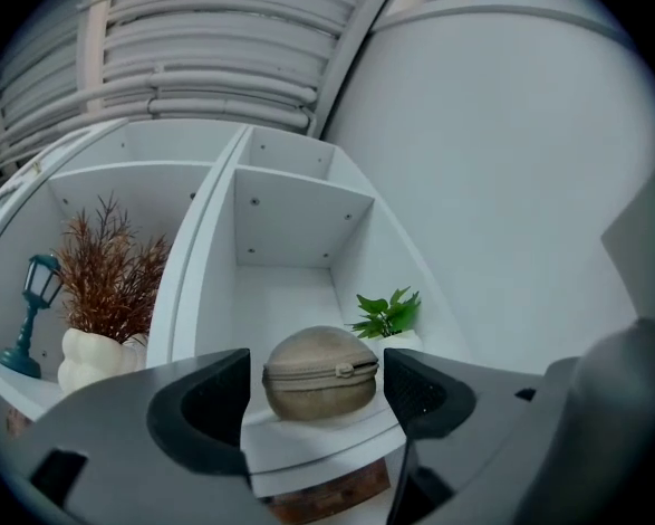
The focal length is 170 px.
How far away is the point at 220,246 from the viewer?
0.571 ft

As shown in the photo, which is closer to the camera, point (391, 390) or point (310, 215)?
point (391, 390)

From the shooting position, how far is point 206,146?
37.7 cm

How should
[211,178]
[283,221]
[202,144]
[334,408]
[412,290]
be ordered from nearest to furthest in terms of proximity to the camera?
[334,408], [211,178], [412,290], [283,221], [202,144]

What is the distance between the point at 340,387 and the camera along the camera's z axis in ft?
0.27

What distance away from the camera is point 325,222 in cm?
34.7

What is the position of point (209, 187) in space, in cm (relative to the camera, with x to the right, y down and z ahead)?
(-14.2, -9.3, 16.9)

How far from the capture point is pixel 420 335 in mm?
213

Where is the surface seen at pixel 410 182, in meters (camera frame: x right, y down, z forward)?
(0.272, -0.263, 0.501)

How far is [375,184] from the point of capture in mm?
651

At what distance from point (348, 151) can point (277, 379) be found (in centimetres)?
104.6

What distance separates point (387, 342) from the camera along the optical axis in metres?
0.19

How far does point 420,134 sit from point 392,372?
2.208ft

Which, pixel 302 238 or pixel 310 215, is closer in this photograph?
pixel 310 215

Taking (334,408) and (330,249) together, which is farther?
(330,249)

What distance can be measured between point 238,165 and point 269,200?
7.6 centimetres

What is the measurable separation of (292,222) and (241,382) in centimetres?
29.0

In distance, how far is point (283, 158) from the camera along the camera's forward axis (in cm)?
48.4

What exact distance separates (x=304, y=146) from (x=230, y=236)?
405 mm

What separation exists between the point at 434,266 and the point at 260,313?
45.1 cm

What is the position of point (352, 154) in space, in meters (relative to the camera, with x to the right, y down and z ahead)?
(0.136, -0.579, 0.822)

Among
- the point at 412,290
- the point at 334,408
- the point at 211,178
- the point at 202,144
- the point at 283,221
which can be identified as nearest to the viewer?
the point at 334,408

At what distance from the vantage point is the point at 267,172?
0.23 meters
